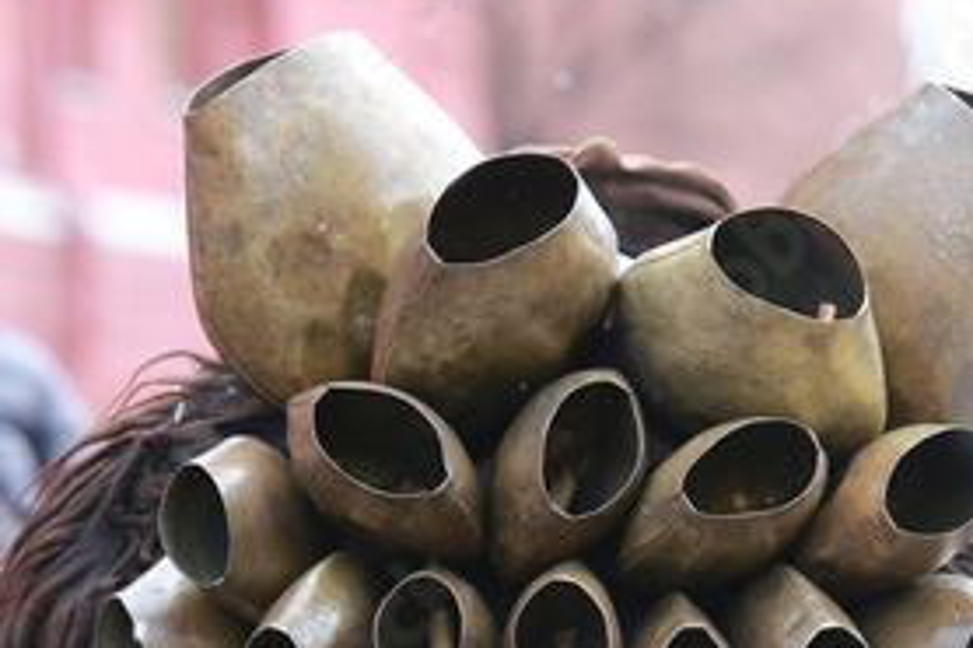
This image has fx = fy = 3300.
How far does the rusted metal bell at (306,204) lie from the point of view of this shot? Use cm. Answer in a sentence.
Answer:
The rusted metal bell at (306,204) has a depth from the camera of 190 cm.
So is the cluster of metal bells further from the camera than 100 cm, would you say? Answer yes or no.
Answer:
Yes.
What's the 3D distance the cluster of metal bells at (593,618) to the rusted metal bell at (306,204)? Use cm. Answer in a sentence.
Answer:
Measured in 3D, the distance from the cluster of metal bells at (593,618) to the rusted metal bell at (306,204) is 29 cm.
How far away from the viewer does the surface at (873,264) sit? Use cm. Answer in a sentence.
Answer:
The camera is separated from the surface at (873,264) by 192 cm.
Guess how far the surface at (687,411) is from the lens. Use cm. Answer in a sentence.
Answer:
In this image, the depth of the surface at (687,411) is roughly 189 cm.
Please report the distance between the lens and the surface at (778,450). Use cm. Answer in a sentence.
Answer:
The distance between the camera and the surface at (778,450) comes out to 187 cm.
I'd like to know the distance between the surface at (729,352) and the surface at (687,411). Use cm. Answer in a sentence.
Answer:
From the surface at (729,352) to the surface at (687,411) it is 5 cm.
